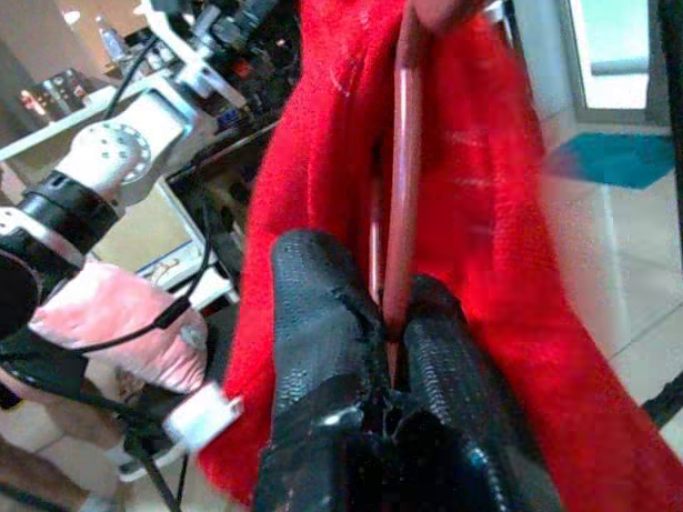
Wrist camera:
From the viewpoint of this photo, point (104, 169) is 33.5 cm away.
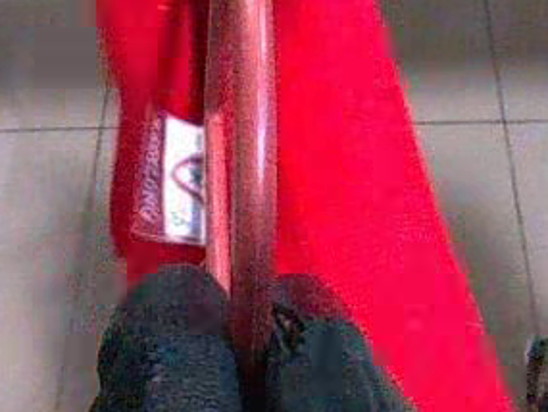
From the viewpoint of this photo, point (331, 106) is 14.3 cm away.
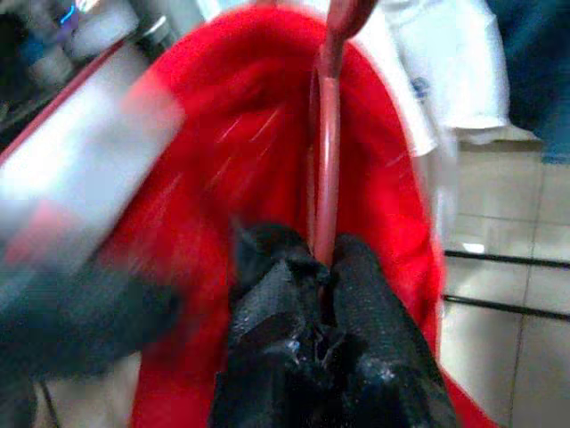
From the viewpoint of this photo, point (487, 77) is 43.4 cm away.
